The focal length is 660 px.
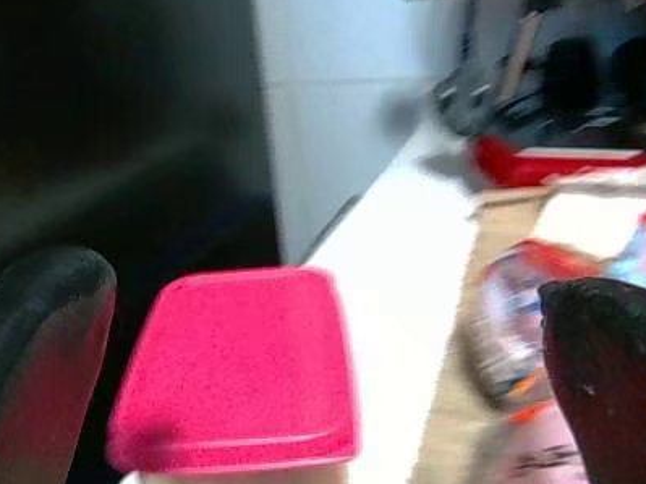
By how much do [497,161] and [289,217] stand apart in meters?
0.356

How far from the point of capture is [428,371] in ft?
0.905

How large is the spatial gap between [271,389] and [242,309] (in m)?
0.041

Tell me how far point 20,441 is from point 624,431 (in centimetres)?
7.0

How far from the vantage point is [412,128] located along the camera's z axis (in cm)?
66.2

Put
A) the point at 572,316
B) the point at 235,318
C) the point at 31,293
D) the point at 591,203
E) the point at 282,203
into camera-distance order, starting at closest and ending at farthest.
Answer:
the point at 31,293, the point at 572,316, the point at 235,318, the point at 591,203, the point at 282,203

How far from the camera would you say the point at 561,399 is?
0.101 meters

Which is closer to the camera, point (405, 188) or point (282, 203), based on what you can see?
point (405, 188)

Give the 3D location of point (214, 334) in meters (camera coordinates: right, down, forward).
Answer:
(-0.033, 0.027, 0.192)

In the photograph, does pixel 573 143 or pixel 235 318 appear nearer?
pixel 235 318

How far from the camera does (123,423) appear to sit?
158 mm

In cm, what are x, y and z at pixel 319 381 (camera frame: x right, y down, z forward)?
(-0.1, 3.6, 17.0)

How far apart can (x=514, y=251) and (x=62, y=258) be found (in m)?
0.178

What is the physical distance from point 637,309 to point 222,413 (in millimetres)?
105

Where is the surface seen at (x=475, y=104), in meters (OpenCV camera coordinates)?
(0.104, -0.095, 0.457)

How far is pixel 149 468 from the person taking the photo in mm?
151

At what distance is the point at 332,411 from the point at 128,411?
5.1 cm

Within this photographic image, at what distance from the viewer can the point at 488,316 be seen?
235 millimetres

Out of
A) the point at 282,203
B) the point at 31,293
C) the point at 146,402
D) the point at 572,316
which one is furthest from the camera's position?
the point at 282,203

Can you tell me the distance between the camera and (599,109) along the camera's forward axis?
497 mm

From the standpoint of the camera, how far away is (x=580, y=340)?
93 mm

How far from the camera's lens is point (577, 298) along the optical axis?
9.4cm

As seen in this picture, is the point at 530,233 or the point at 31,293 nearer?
the point at 31,293
